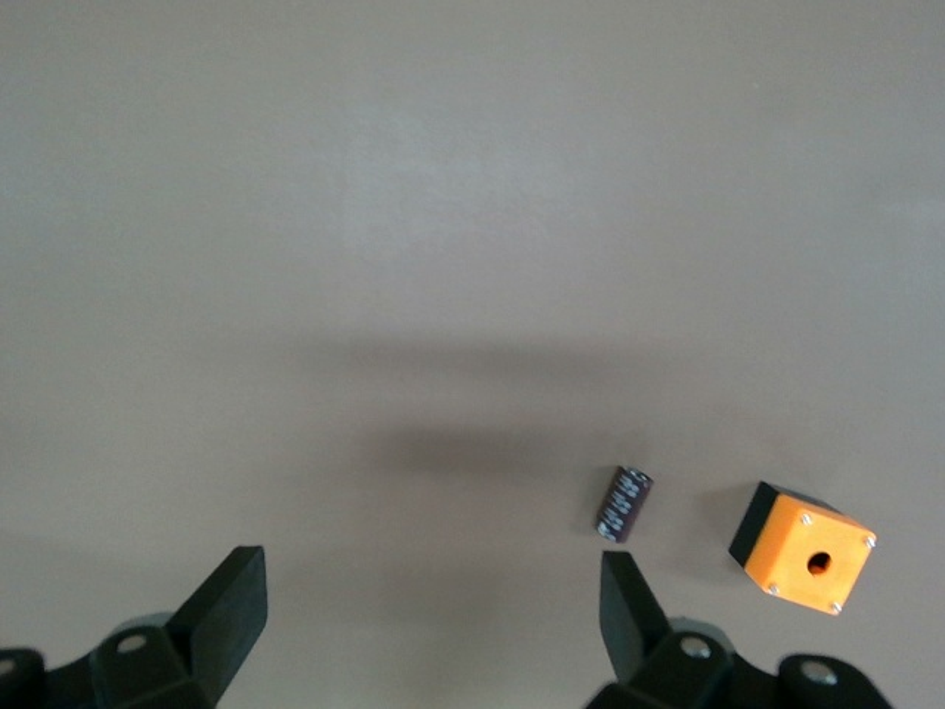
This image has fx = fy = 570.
the small black ribbed block horizontal side vs hand ... right
fingers to the small black ribbed block forward along the approach axis ... 31 cm
